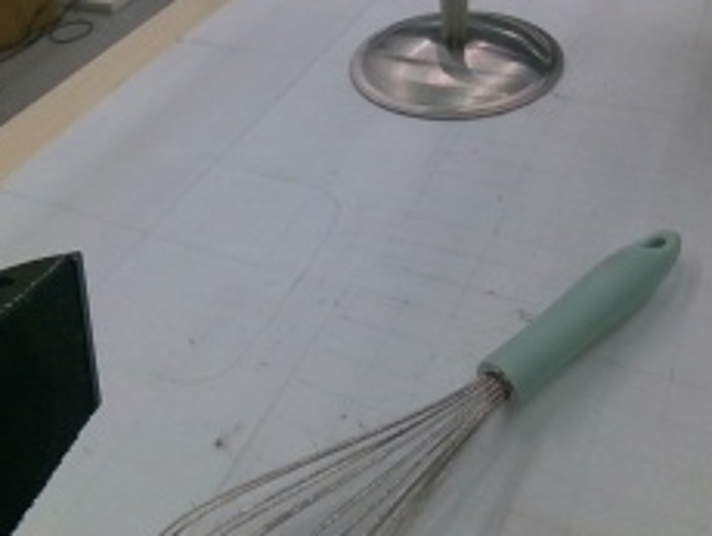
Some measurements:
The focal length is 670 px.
The breadth of the handle at x=614, y=289 is about 2.2 cm.
